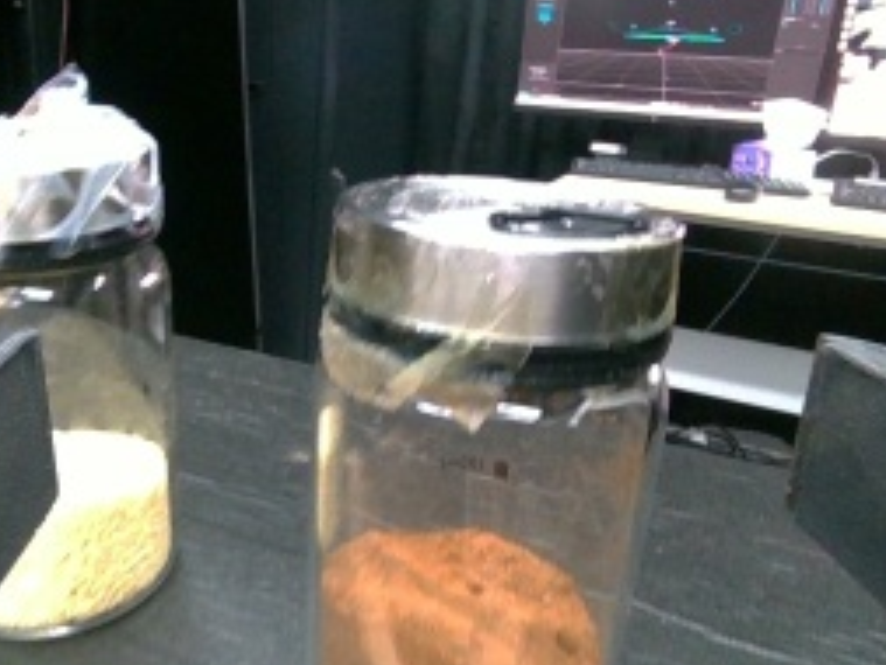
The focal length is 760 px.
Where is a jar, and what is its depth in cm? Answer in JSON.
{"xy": [495, 320], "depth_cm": 10.0}
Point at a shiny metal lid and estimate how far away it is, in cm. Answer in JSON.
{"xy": [478, 257], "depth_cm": 9.9}
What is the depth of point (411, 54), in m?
1.90
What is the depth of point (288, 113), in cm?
154.7
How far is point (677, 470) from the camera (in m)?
0.25
